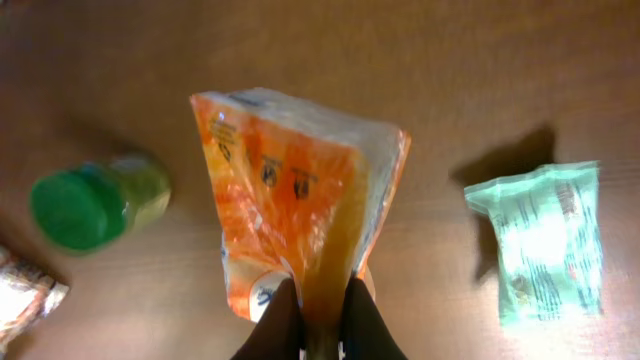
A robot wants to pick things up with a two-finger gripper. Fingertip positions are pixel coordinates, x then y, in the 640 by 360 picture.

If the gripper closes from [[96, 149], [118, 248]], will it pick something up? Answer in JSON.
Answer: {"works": true}

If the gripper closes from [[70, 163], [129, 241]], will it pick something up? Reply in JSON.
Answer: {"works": true}

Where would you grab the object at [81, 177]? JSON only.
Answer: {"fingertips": [[74, 154], [123, 248]]}

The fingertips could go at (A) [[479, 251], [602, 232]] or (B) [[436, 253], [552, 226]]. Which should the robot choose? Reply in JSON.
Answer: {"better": "A", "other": "finger_hits_object"}

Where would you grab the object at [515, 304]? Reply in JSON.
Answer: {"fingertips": [[478, 252], [602, 227]]}

